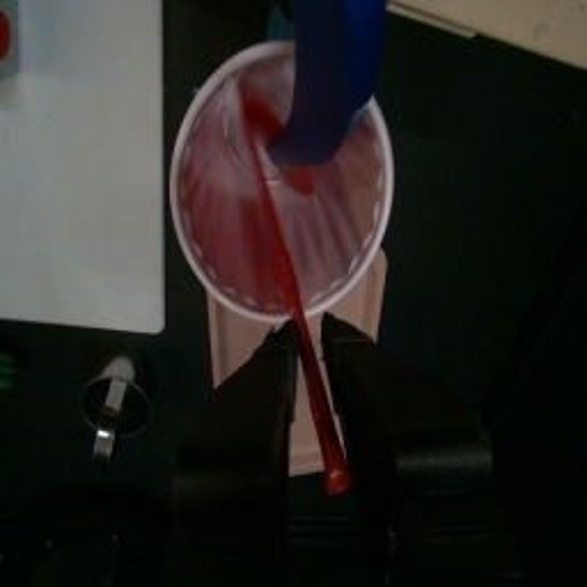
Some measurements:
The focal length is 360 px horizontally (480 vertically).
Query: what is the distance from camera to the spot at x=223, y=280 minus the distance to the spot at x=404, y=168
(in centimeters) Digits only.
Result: -9.2
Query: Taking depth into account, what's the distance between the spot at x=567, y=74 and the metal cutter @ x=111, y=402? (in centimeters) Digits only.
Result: 40.4
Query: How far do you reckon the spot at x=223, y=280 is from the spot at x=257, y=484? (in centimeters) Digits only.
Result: 12.6
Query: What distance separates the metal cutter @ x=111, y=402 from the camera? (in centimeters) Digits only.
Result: 29.8
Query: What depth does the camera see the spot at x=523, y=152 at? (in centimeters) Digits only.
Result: 28.6
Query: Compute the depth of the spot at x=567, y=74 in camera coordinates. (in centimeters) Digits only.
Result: 26.2
